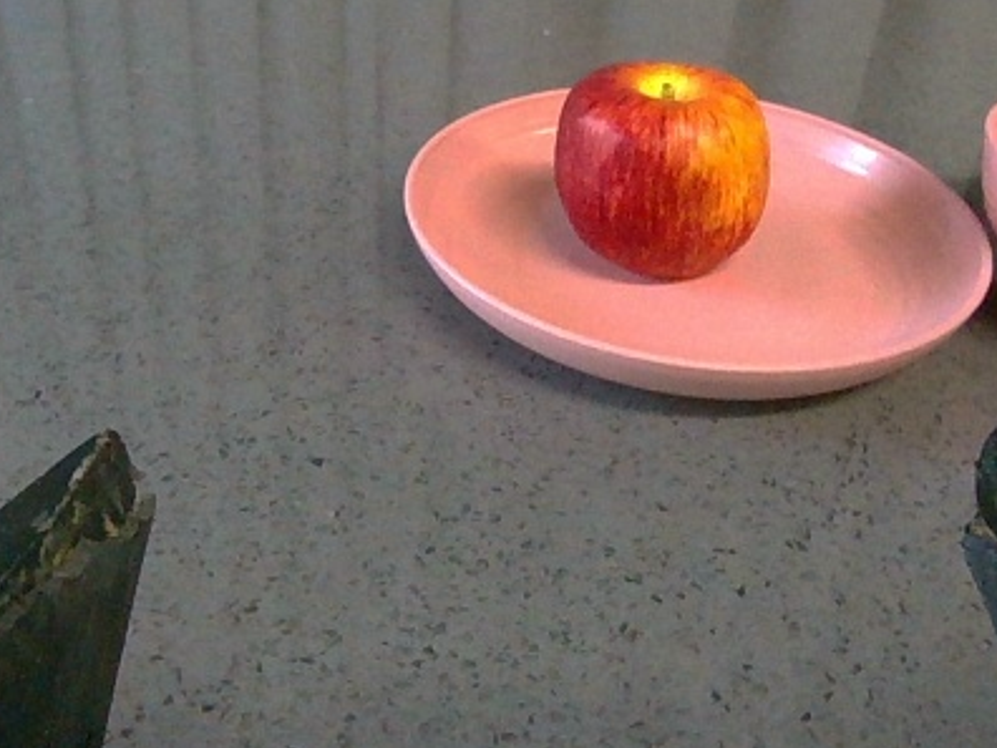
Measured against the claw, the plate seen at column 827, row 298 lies right.
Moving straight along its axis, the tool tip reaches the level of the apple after 200mm.
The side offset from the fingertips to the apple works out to 58mm to the right.
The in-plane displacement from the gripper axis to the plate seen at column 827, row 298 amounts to 117mm to the right and 116mm down.
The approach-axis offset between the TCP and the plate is 200mm.
